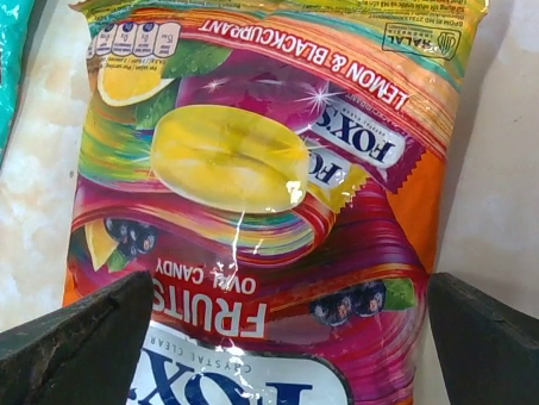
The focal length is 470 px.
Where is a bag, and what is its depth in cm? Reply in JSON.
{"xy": [269, 124], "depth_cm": 13.3}
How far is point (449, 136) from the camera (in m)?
0.13
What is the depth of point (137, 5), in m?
0.15
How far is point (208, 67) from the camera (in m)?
0.14
